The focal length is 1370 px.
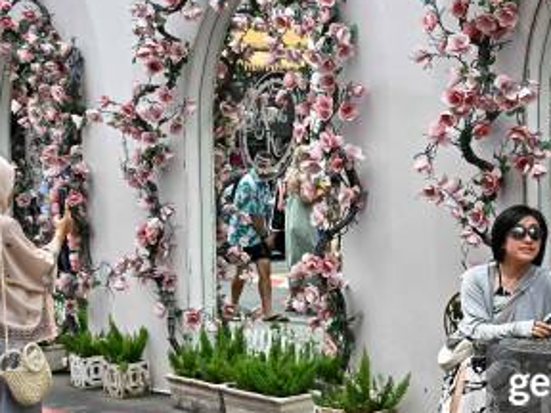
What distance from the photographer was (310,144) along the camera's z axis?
26.9 ft

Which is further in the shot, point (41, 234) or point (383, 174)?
point (41, 234)

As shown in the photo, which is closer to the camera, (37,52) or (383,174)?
(383,174)

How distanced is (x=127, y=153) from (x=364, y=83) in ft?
8.77

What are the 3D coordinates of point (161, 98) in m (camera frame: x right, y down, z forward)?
(-0.78, -0.75, 9.64)

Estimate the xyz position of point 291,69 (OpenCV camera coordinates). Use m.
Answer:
(0.10, -0.84, 8.55)

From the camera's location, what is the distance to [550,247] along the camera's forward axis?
7.08 m

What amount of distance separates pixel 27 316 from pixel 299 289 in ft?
7.24

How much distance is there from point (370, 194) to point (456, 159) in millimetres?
788

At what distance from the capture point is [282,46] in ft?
28.1

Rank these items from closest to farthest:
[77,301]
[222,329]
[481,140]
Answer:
[481,140]
[222,329]
[77,301]

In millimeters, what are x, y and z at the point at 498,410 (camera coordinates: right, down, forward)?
(969, 887, 5908)

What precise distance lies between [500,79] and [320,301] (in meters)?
1.95

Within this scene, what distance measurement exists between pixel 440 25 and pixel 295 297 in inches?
83.6

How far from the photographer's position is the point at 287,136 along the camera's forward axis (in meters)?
9.37

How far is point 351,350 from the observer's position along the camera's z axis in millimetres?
8161

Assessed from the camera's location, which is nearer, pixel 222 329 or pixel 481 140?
pixel 481 140

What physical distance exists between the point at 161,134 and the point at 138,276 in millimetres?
1012

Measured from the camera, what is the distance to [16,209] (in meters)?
12.7

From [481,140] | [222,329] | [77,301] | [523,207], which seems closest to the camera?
[523,207]

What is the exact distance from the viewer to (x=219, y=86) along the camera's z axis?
976cm

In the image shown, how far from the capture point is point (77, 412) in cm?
936

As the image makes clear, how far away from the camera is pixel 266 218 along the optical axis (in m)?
9.84
